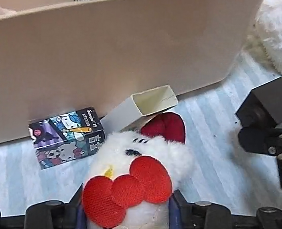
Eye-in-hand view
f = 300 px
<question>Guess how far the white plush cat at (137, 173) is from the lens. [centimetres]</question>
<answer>About 12.4 centimetres from the camera.</answer>
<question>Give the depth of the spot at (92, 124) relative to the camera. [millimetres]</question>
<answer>That's 208 millimetres.</answer>
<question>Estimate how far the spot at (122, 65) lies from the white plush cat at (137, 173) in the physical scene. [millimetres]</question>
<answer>roughly 94 millimetres</answer>
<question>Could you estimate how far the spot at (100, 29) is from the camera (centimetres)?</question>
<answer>I'd say 16.4 centimetres.</answer>
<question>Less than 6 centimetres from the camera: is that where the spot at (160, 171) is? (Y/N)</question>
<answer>N.</answer>
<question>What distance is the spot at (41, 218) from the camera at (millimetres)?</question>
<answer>Roughly 87 millimetres.</answer>
